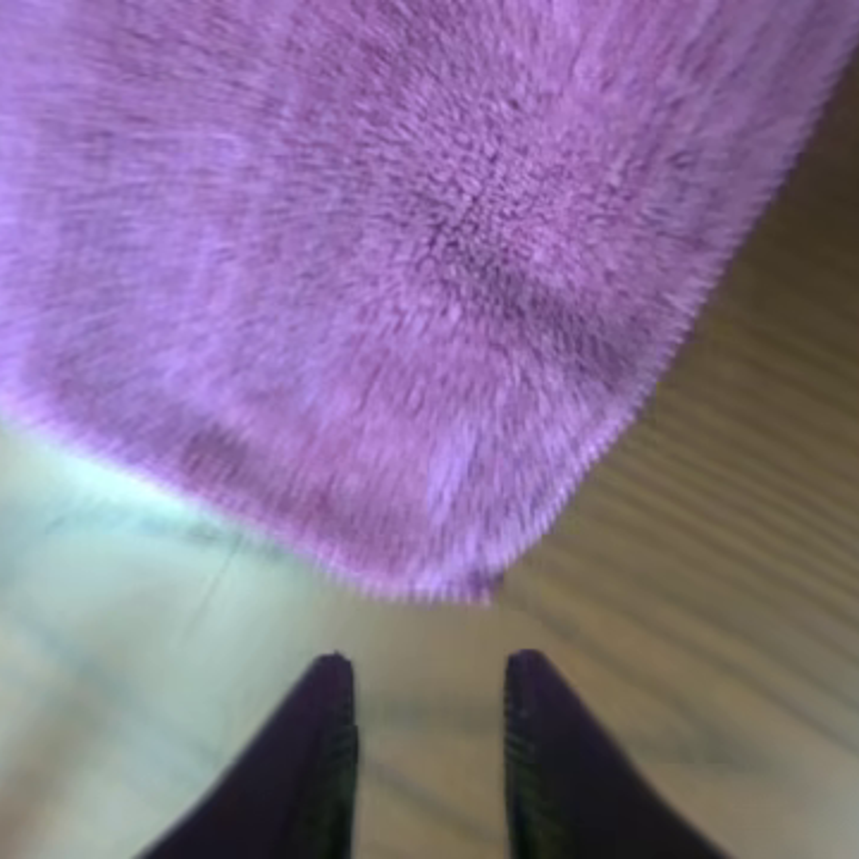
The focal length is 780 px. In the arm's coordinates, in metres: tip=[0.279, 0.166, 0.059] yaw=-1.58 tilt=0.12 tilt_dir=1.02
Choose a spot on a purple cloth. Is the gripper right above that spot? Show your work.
Purple cloth: at (301, 242)
Going straight down, the gripper lands at: (456, 474)
Gap right in the image ≈ -0.030 m
Gap up in the image ≈ 0.046 m
Image right, in the arm's axes = (cos(yaw), sin(yaw)) = (cos(-1.58), sin(-1.58)) = (-0.009, -1.000)
Image up, in the arm's axes = (-sin(yaw), cos(yaw)) = (1.000, -0.009)
Move = gap right × image right + gap up × image up = -0.030 × (-0.009, -1.000) + 0.046 × (1.000, -0.009) = (0.046, 0.030) m
New position = tip + move = (0.279, 0.166) + (0.046, 0.030) = (0.325, 0.196) m
Length of the move = √(0.046² + 0.030²) = 0.055 m
Lined up (within 0.02 m)? 0.055 ≥ 0.02, so no
